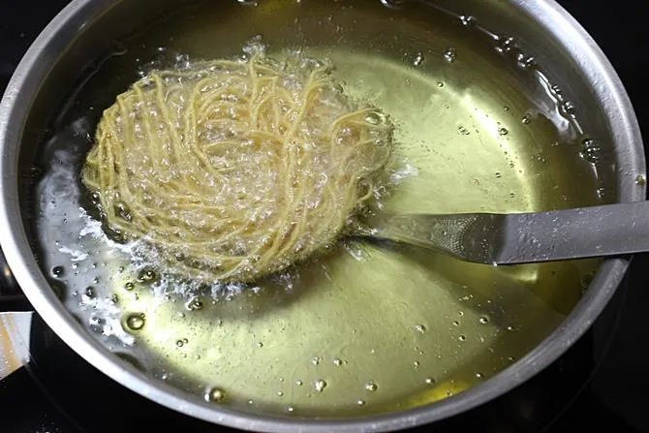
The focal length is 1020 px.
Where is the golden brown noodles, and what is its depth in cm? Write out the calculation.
Location: (236, 166)
Edge pixels: (85, 183), (390, 145)
Size in the image = sqrt((390 - 85)^2 + (183 - 145)^2) = 307 px
Physical size: about 12.3 cm
Distance from the camera = focal length * physical size / size in the image = 1020 * 12.3 / 307 = 40.9 cm
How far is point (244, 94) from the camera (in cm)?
42.4
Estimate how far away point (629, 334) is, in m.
0.392
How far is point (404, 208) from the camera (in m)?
0.409
